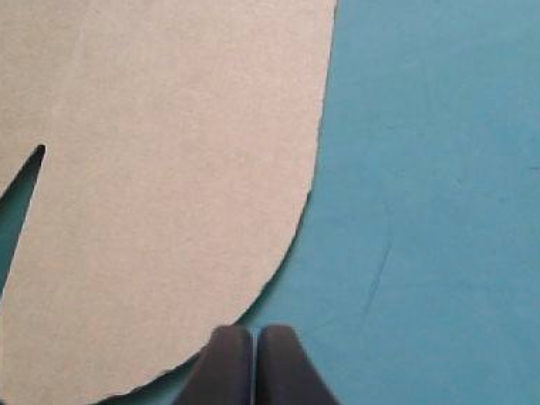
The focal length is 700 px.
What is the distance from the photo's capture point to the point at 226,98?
26.4cm

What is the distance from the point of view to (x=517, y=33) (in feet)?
0.933

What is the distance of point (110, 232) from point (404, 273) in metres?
0.101

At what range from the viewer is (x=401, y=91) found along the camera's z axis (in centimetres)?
27.1

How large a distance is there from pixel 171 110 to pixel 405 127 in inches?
3.45

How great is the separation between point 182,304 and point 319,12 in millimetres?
132

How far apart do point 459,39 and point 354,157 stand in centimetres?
7.0

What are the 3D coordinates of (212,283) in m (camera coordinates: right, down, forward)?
(-0.019, 0.027, 0.233)

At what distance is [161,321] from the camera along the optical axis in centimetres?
22.7

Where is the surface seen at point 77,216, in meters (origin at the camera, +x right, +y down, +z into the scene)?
(-0.067, 0.005, 0.241)

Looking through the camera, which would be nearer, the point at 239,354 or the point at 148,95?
the point at 239,354

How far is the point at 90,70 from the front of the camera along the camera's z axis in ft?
0.875

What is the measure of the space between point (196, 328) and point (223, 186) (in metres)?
0.052

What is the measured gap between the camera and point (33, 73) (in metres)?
0.265

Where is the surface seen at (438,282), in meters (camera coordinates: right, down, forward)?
(0.056, 0.027, 0.238)

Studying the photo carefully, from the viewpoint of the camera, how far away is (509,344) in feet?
0.757

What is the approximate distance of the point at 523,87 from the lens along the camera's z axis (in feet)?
0.898

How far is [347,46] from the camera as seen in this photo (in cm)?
27.8

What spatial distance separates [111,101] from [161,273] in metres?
0.071

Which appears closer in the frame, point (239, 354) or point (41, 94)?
point (239, 354)
